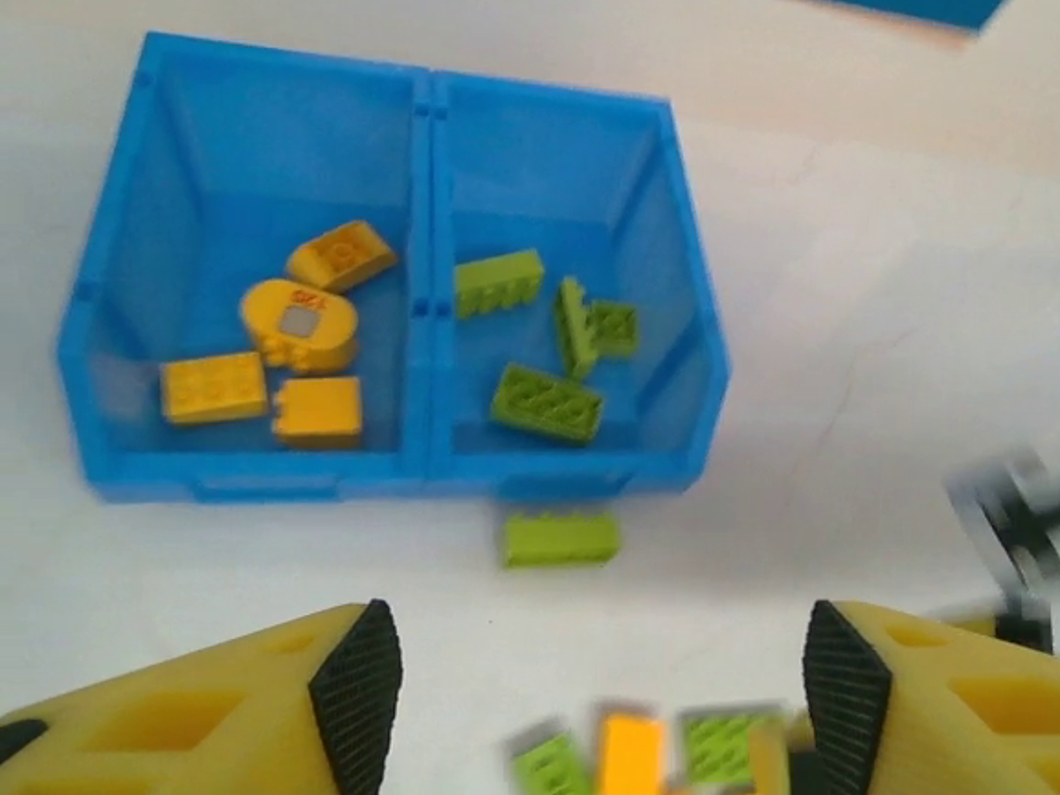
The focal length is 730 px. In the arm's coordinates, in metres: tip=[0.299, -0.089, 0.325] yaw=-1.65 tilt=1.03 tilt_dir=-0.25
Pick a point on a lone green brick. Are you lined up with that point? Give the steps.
Lone green brick: at (561, 538)
Spot straight below the gripper: (429, 772)
Offset right in the picture ≈ 0.056 m
Offset up in the picture ≈ 0.112 m
Picture right, in the arm's axes = (cos(yaw), sin(yaw)) = (cos(-1.65), sin(-1.65)) = (-0.079, -0.997)
Picture up, in the arm's axes = (-sin(yaw), cos(yaw)) = (0.997, -0.079)
Move = offset right × picture right + offset up × picture up = 0.056 × (-0.079, -0.997) + 0.112 × (0.997, -0.079) = (0.107, -0.065) m
Goal = tip + move = (0.299, -0.089) + (0.107, -0.065) = (0.406, -0.154) m
Distance to move = √(0.107² + (-0.065)²) = 0.125 m
Lined up (within 0.02 m)? 0.125 ≥ 0.02, so no
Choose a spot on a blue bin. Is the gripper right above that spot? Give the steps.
Blue bin: at (239, 472)
Spot straight below the gripper: (429, 772)
Offset right in the picture ≈ -0.106 m
Offset up in the picture ≈ 0.121 m
Picture right, in the arm's axes = (cos(yaw), sin(yaw)) = (cos(-1.65), sin(-1.65)) = (-0.079, -0.997)
Picture up, in the arm's axes = (-sin(yaw), cos(yaw)) = (0.997, -0.079)
Move = offset right × picture right + offset up × picture up = -0.106 × (-0.079, -0.997) + 0.121 × (0.997, -0.079) = (0.129, 0.096) m
Goal = tip + move = (0.299, -0.089) + (0.129, 0.096) = (0.428, 0.007) m
Distance to move = √(0.129² + 0.096²) = 0.161 m
Lined up (within 0.02 m)? 0.161 ≥ 0.02, so no
